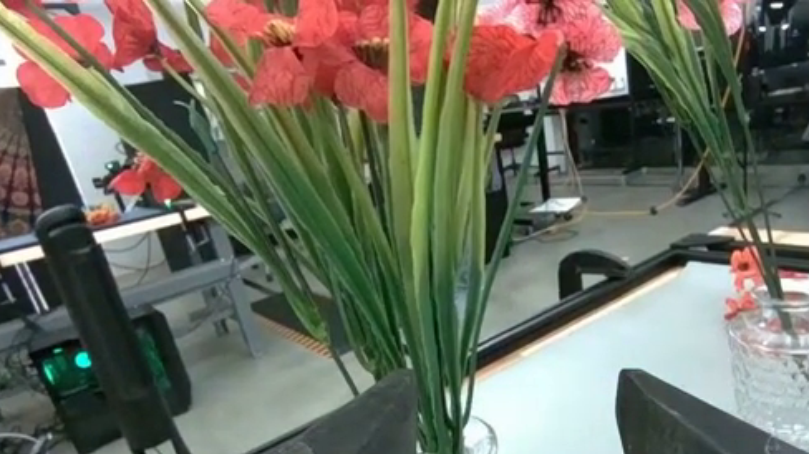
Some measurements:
Determine the left-right offset of the red flower at pixel column 287, row 33 from the fingertips. Give it in mm.
left by 57 millimetres

How far must I push the gripper forward so the fingertips line up with the red flower at pixel column 287, row 33 in mm?
about 55 millimetres

Should the gripper go up or down in the onboard camera view so it's aimed squarely at the red flower at pixel column 287, row 33?
up

